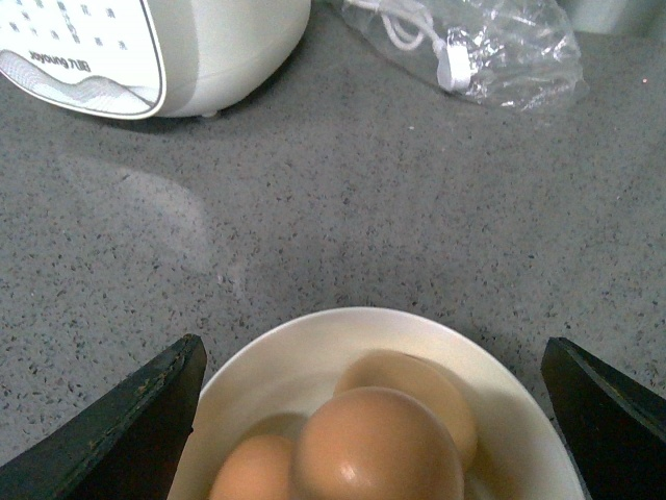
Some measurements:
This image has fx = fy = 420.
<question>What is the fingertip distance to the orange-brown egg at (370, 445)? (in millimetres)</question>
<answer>24</answer>
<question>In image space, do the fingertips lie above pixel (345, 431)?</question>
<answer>yes</answer>
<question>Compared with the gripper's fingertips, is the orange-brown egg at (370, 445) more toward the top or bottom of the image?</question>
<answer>bottom</answer>
